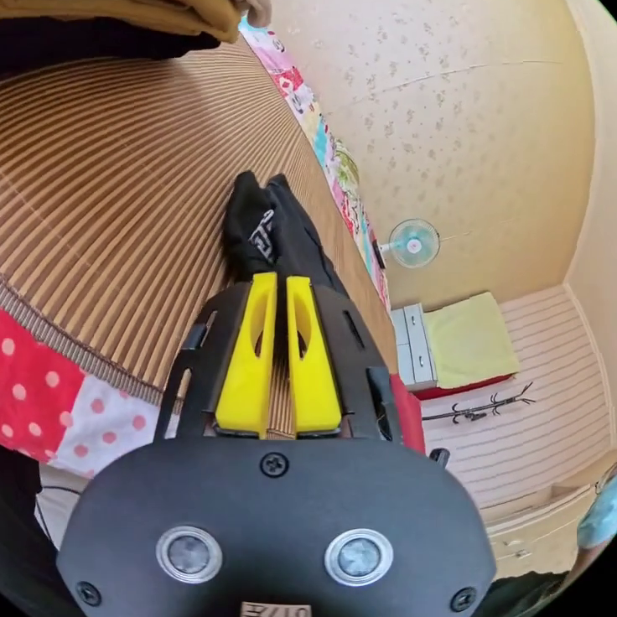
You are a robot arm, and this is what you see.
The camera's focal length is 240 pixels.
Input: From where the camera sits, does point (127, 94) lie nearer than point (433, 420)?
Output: yep
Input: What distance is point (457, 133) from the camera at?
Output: ~1.24 metres
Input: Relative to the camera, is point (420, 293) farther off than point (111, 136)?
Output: yep
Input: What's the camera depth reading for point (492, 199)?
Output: ~1.61 metres
